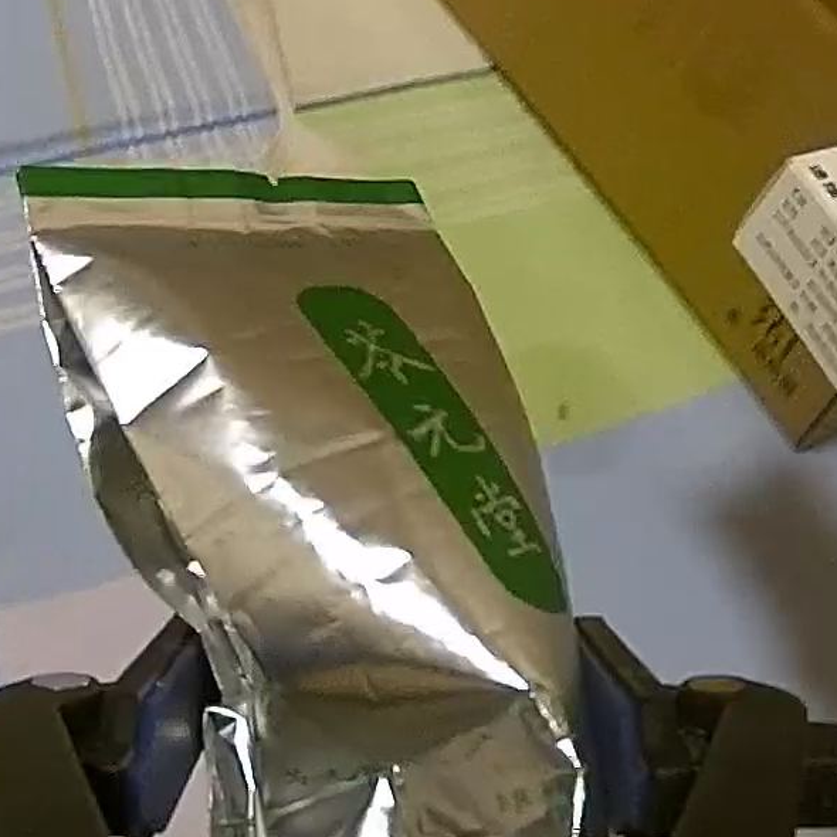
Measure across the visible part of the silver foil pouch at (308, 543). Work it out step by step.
Physical size ≈ 5.4 cm
Opposite edges: (152, 583), (541, 484)
Size in the image = √((541 − 152)² + (583 − 484)²) = 401 px
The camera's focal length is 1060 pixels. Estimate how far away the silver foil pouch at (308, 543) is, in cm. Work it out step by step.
Depth = focal length × physical size ÷ size in the image = 1060 × 5.4 ÷ 401 = 14.3 cm
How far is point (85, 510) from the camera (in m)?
0.298
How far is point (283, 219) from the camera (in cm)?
16.1
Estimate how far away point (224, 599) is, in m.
0.127
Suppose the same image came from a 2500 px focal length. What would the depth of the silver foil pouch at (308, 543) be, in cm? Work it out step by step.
Depth = focal length × physical size ÷ size in the image = 2500 × 5.4 ÷ 401 = 33.7 cm
